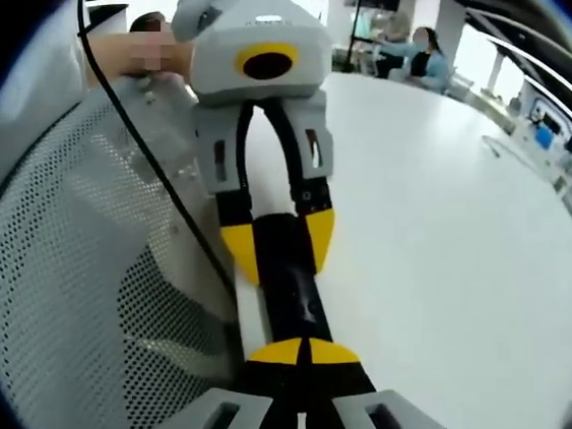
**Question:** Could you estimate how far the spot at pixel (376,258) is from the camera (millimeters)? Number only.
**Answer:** 169

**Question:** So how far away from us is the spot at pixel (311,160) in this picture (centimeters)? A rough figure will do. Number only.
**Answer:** 14

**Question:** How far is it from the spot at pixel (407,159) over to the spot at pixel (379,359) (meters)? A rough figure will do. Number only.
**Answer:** 0.27

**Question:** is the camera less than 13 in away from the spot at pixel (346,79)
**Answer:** No.

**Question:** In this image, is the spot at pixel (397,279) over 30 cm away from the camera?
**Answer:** No.

